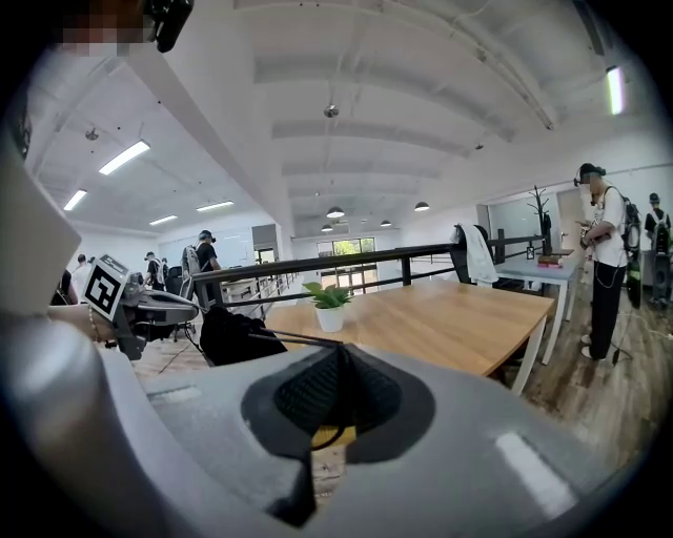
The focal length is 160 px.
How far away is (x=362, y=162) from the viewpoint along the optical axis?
419.3 centimetres

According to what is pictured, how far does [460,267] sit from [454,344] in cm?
83.0

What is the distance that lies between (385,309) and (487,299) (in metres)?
0.496

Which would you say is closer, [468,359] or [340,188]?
[468,359]

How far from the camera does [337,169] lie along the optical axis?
4.428 m

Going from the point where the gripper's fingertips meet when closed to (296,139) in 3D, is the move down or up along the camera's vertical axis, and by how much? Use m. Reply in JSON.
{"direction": "up", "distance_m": 2.870}

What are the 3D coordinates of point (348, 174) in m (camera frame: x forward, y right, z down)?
(4.788, 0.267, -2.906)

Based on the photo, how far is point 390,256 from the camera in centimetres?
116.4

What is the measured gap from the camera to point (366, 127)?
287.6 cm

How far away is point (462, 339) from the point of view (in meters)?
0.366

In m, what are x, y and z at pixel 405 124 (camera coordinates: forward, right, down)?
(2.745, 1.460, -3.141)

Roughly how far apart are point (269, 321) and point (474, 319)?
0.857m

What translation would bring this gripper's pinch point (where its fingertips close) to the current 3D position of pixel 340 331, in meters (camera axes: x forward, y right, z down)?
(0.445, 0.006, 0.193)

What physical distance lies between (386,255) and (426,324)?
0.701 metres

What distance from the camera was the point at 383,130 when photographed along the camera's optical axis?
2977 mm

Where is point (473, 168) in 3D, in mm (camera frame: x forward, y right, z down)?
(3648, 4163, -2984)

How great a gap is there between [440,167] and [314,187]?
444.5 cm

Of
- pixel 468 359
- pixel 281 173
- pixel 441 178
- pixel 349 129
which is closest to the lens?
pixel 468 359

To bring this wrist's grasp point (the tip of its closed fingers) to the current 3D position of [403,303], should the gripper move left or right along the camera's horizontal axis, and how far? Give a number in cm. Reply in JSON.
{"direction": "right", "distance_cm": 32.1}

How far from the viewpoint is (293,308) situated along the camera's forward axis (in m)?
0.868

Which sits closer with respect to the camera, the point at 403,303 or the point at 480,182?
the point at 403,303

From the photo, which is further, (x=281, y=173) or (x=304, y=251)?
(x=304, y=251)

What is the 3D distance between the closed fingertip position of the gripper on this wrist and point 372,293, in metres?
0.935

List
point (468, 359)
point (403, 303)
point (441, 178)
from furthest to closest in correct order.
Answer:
point (441, 178)
point (403, 303)
point (468, 359)

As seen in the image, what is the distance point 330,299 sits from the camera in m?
0.533

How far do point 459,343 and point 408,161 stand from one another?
5.435 metres

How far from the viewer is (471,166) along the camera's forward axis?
3.686 m
